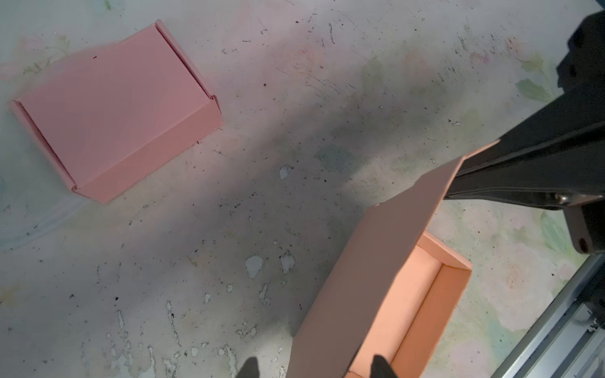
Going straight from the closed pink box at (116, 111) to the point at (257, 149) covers 13.7 cm.
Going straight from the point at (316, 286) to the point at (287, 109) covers 19.6 cm.
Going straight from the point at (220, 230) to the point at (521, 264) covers 35.3 cm.
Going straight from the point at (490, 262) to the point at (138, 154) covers 39.8 cm.
